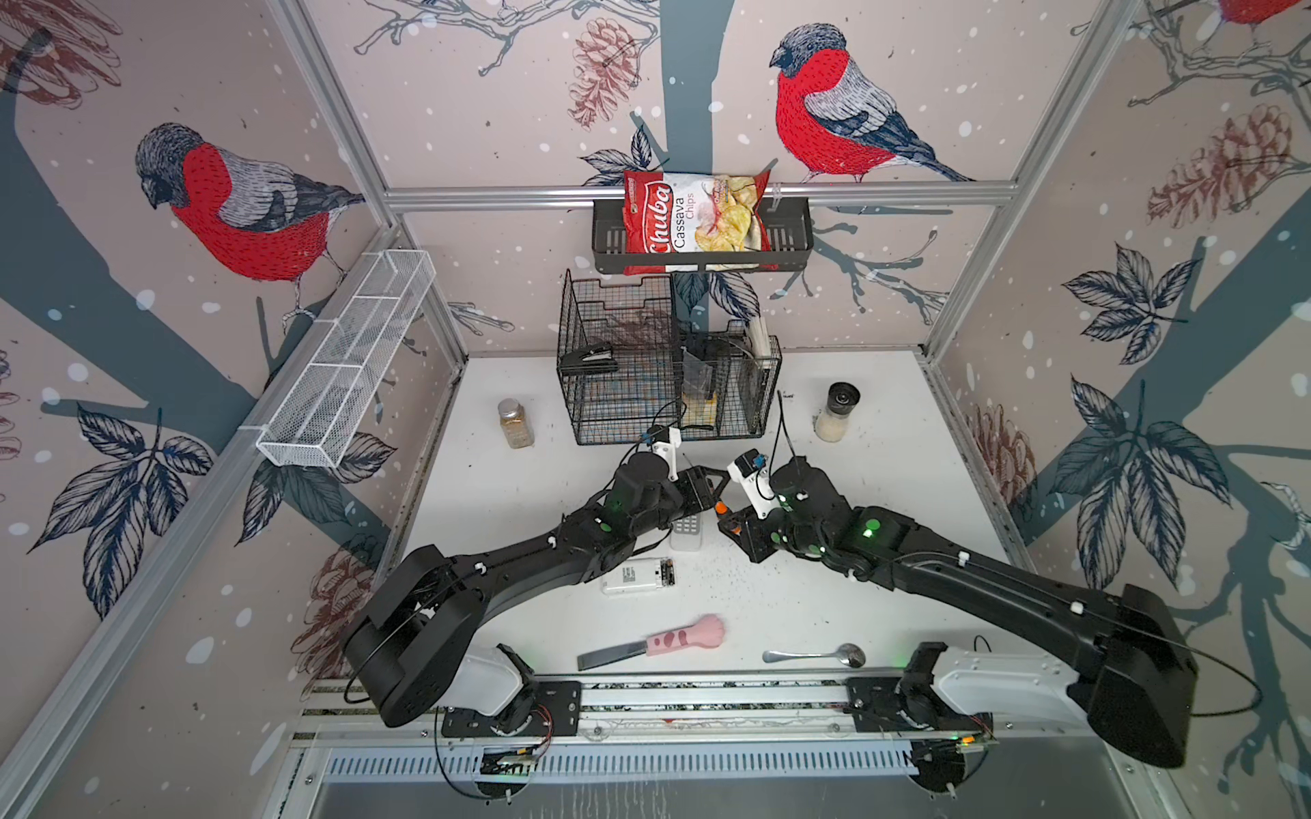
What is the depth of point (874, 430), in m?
1.089
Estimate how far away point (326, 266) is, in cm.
82.7
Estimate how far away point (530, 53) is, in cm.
80.0
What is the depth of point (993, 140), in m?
0.894
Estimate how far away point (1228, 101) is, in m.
0.591
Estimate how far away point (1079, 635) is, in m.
0.429
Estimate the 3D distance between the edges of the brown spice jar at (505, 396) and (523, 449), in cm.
12.6
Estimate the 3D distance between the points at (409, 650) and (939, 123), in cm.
108.8
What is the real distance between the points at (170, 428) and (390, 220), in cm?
54.4
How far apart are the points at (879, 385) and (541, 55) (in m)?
0.959
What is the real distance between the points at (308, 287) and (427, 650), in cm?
63.8
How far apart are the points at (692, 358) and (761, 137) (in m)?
0.422
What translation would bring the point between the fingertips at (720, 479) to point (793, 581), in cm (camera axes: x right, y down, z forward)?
13.5, 19.0, 5.9
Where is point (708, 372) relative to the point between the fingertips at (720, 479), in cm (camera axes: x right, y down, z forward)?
-0.7, -18.3, 17.0
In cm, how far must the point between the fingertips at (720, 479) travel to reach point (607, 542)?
25.7
